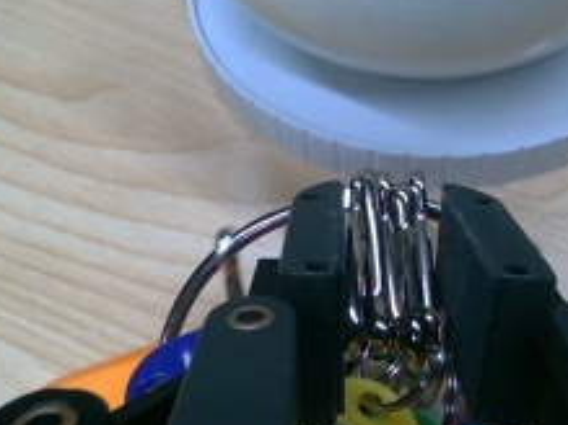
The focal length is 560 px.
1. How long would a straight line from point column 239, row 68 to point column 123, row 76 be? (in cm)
4.9 cm
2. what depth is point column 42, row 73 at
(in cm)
20.8 cm
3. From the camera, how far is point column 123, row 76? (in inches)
7.9 in
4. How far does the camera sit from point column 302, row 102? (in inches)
6.5 in
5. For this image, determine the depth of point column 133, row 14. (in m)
0.218 m
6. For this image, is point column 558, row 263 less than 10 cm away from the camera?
no
